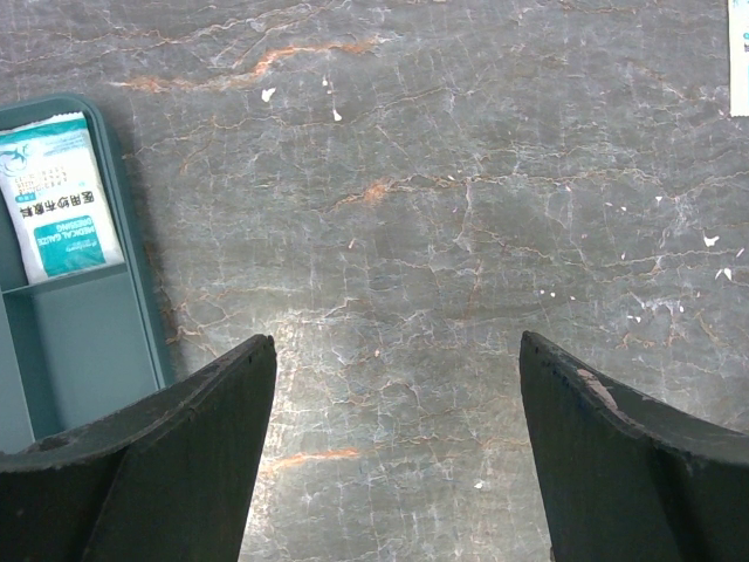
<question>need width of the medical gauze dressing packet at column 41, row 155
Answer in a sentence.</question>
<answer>The width of the medical gauze dressing packet at column 41, row 155 is 0.057 m.</answer>
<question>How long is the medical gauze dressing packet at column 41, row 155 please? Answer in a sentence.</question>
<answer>The physical length of the medical gauze dressing packet at column 41, row 155 comes to roughly 0.094 m.</answer>
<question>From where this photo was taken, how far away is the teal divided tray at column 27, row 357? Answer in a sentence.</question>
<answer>From the viewpoint of this photo, the teal divided tray at column 27, row 357 is 0.296 m away.</answer>
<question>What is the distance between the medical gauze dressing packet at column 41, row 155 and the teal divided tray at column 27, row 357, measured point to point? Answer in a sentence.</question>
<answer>Between the medical gauze dressing packet at column 41, row 155 and the teal divided tray at column 27, row 357, the distance is 0.124 m.</answer>
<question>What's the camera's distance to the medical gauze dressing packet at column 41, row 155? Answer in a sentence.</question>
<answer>The distance between the lens and the medical gauze dressing packet at column 41, row 155 is 0.309 m.</answer>
